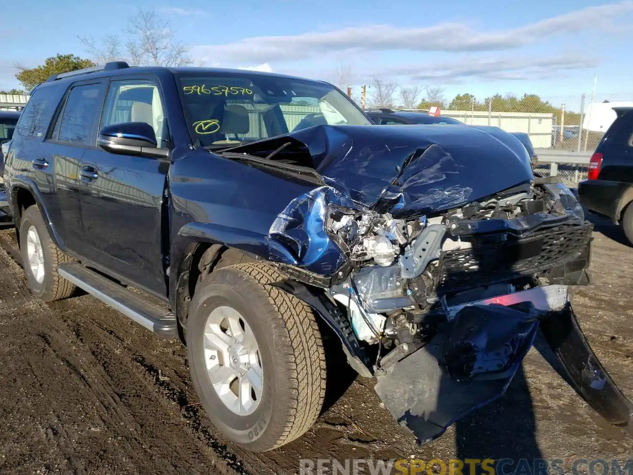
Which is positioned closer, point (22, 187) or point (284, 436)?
point (284, 436)

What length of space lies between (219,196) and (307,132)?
59 centimetres

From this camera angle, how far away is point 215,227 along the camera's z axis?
114 inches

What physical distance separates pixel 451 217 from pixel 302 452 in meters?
1.49

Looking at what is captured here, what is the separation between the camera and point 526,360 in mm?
3992

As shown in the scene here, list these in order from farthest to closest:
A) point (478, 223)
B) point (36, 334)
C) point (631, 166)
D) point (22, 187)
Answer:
point (631, 166) → point (22, 187) → point (36, 334) → point (478, 223)

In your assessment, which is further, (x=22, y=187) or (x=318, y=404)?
(x=22, y=187)

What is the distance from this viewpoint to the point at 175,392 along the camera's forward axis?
11.6ft

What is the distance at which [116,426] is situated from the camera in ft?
10.3

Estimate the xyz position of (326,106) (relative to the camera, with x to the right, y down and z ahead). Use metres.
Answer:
(0.08, -1.06, 4.38)

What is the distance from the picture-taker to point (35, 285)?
545cm

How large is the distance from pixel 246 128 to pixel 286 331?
1691 millimetres

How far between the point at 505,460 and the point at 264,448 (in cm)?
125

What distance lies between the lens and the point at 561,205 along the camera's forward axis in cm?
308

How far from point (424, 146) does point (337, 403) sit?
169 centimetres

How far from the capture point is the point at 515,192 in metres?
3.01

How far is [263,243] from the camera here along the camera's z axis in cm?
259

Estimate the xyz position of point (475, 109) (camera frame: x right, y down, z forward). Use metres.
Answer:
(5.75, -4.62, 19.63)

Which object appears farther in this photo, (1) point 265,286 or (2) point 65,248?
(2) point 65,248

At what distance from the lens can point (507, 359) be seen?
8.27 feet

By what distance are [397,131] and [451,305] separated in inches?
41.5

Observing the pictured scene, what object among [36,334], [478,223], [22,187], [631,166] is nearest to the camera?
[478,223]

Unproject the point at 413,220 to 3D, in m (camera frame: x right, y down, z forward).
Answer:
(0.49, -0.09, 2.73)
